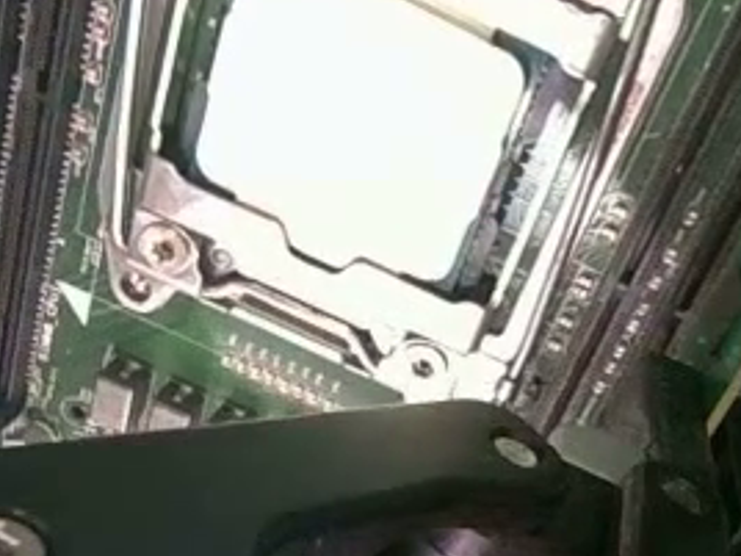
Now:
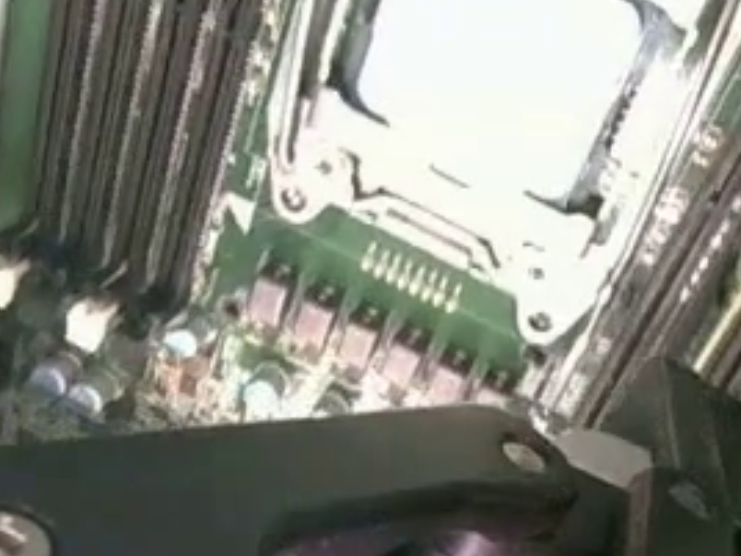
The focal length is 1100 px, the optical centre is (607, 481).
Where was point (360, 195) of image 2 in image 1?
[211, 280]
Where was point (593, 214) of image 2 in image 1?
[484, 299]
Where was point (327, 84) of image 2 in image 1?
[160, 153]
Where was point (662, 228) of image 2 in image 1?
[568, 312]
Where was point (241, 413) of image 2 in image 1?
hidden
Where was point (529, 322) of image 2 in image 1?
hidden
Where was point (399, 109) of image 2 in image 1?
[246, 181]
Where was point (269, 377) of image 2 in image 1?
hidden
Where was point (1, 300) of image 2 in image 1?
out of view
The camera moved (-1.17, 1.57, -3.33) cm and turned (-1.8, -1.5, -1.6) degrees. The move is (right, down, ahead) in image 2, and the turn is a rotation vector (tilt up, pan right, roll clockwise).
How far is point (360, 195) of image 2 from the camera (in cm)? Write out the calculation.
Match in image 1: (211, 280)
Lens distortion: small
With the camera's turn undone = (211, 280) rotated by (1.8, 1.5, 1.6) degrees = (247, 235)
Parallax in x = 247 - 360 = -113 px
Pixels from centre = 247 - 607 = -360 px
Depth = (focal length * move right - pixels from centre * move ahead) / parallax = (1100 * (-1.17) - (-360) * (-3.33)) / (-113) = (-1287 - 1198.8) / (-113) = -2485.8 / (-113) = 22.0 cm
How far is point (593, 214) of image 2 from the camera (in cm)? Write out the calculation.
Match in image 1: (484, 299)
Lens distortion: small
With the camera's turn undone = (484, 299) rotated by (1.8, 1.5, 1.6) degrees = (518, 261)
Parallax in x = 518 - 593 = -75 px
Pixels from centre = 518 - 607 = -89 px
Depth = (focal length * move right - pixels from centre * move ahead) / parallax = (1100 * (-1.17) - (-89) * (-3.33)) / (-75) = (-1287 - 296.37) / (-75) = -1583.37 / (-75) = 21.1 cm
